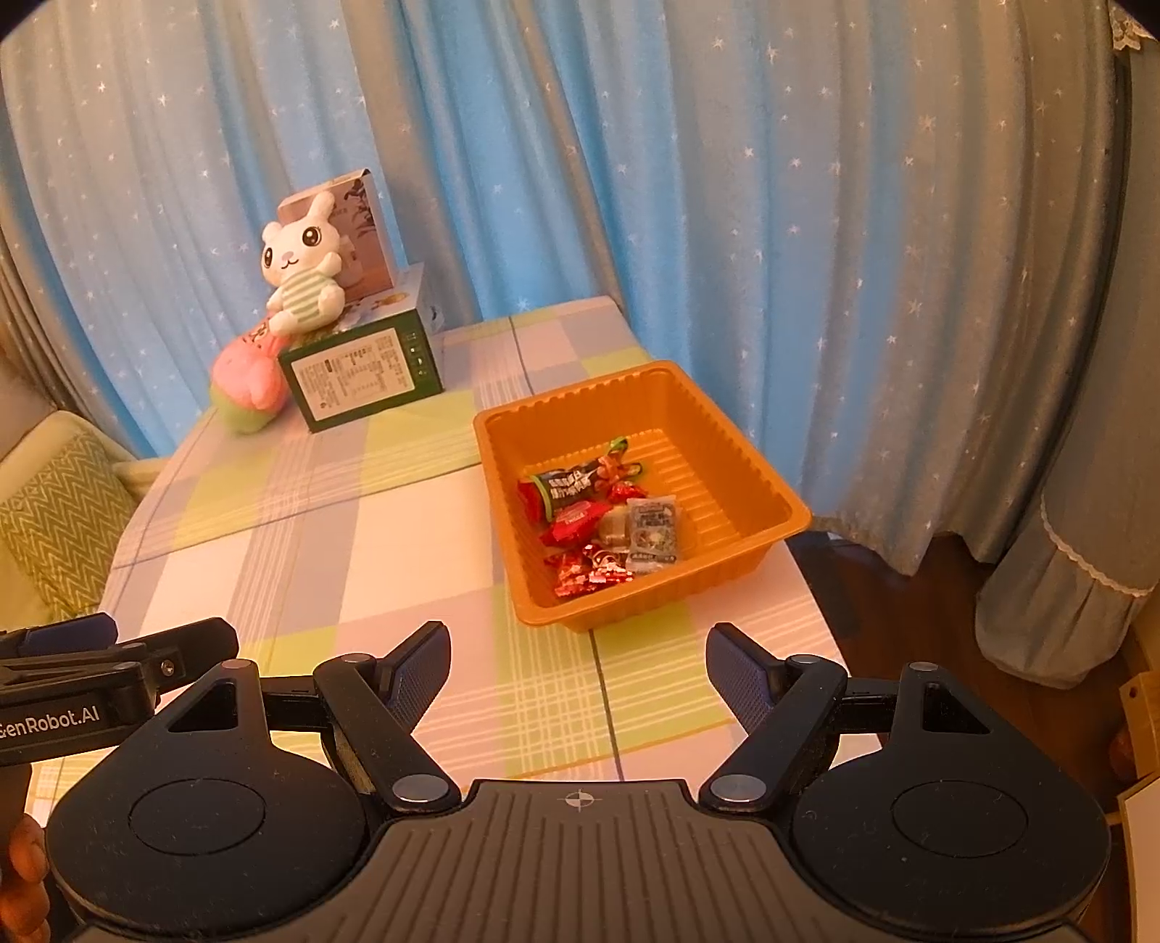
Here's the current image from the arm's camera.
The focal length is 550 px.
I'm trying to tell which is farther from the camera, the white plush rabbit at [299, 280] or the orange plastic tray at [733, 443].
The white plush rabbit.
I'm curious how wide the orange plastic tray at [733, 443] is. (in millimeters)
220 mm.
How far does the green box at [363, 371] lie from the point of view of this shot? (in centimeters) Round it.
67 cm.
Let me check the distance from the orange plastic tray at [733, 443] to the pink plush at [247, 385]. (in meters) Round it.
0.68 m.
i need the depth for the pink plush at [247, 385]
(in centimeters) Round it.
69 cm.
